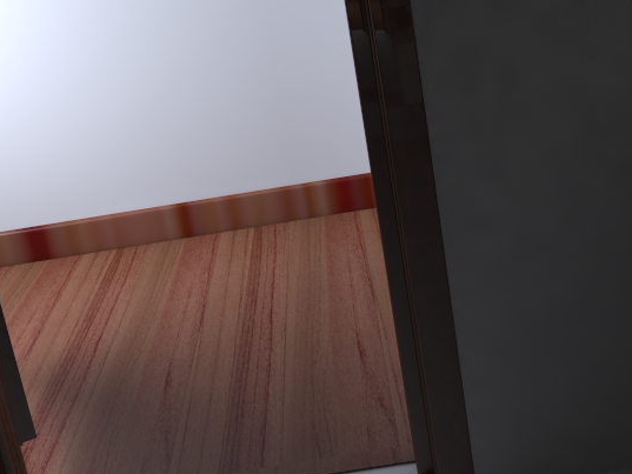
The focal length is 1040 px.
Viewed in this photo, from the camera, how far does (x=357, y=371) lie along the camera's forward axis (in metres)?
2.23

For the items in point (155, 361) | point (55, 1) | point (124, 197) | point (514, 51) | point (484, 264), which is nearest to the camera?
point (514, 51)

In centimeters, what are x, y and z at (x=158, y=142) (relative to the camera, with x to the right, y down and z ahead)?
(-48, -29, 317)

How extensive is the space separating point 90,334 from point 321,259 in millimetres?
656

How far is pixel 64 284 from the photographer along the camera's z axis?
9.97 feet

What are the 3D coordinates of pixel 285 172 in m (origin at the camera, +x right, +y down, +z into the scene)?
(-0.09, -0.20, 3.21)

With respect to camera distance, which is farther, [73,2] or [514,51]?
[73,2]

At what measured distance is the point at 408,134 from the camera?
5.08 ft

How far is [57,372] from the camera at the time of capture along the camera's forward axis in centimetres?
247

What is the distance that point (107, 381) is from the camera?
7.81 ft

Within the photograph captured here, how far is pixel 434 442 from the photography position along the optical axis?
172 centimetres

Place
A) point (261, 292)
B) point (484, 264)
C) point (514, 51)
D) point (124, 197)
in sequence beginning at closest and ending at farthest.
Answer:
point (514, 51)
point (484, 264)
point (261, 292)
point (124, 197)

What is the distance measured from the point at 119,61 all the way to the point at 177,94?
0.19 metres

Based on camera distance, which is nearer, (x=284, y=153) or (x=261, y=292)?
(x=261, y=292)

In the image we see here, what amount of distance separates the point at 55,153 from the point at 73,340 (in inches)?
30.3

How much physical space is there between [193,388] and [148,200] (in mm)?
1085

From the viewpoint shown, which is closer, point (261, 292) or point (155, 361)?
point (155, 361)

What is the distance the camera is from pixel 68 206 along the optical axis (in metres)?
3.24

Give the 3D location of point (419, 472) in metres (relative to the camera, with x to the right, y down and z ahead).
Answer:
(0.18, 0.41, 1.83)

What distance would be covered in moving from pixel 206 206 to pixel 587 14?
1887mm

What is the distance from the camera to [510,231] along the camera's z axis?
160 cm

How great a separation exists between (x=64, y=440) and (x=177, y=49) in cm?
134

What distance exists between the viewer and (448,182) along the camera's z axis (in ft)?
5.17
